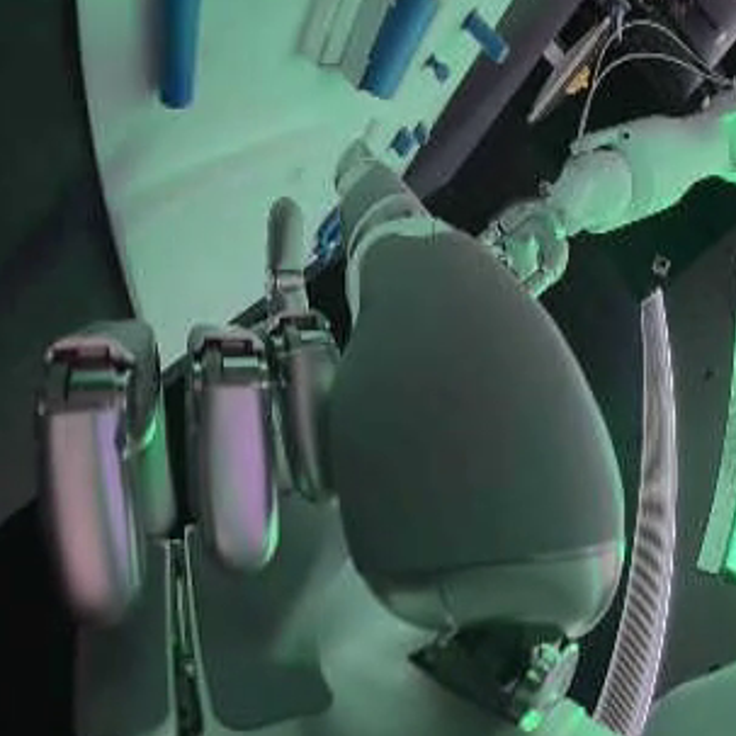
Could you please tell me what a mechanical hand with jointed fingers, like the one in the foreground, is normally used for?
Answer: It is normally used for grasping and handling objects.
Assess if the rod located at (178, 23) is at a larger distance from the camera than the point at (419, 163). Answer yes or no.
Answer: No.
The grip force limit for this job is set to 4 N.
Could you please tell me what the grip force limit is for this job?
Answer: The grip force limit is 4 N.
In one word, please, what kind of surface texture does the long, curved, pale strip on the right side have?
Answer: Ribbed
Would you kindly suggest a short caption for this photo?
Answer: Robot hand beside a pale table
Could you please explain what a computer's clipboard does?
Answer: It temporarily holds copied or cut data so that it can be pasted elsewhere.
